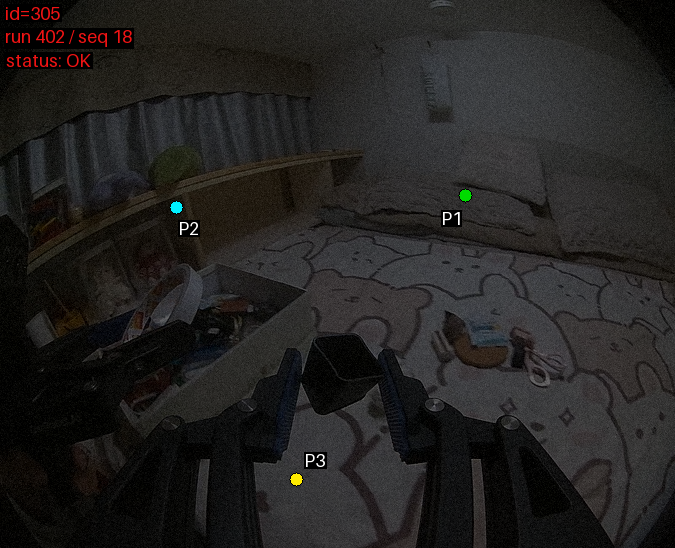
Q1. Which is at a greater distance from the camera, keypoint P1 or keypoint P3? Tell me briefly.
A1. Probably keypoint P1.

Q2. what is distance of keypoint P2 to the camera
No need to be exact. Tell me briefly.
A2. 585 millimeters.

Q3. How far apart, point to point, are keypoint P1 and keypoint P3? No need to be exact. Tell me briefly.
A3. Around 952 millimeters, point to point.

